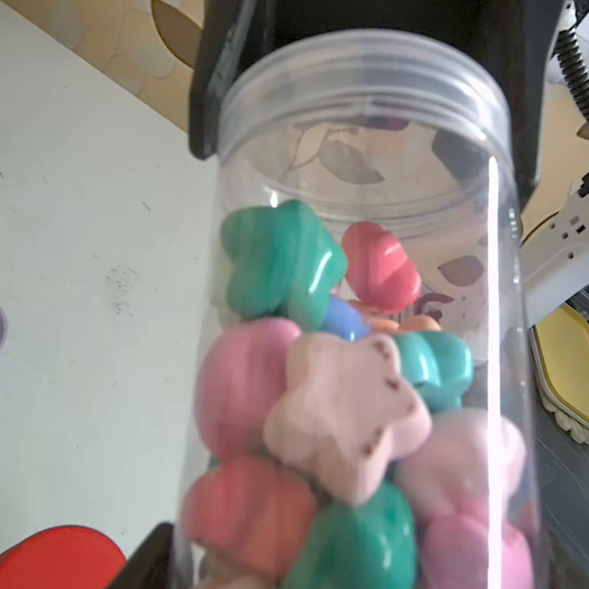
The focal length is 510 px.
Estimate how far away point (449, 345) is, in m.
0.085
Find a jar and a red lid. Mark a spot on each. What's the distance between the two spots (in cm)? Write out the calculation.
Jar: at (388, 480), depth ≈ 7.7 cm
Red lid: at (36, 587), depth ≈ 22.2 cm
Difference in the image plane ≈ 17.7 cm
Depth difference = 22.2 - 7.7 = 14.5 cm
Distance = √(difference in the image plane² + depth difference²) = √(17.7² + 14.5²) = 22.9 cm
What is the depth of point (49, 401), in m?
0.393
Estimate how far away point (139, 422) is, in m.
0.429
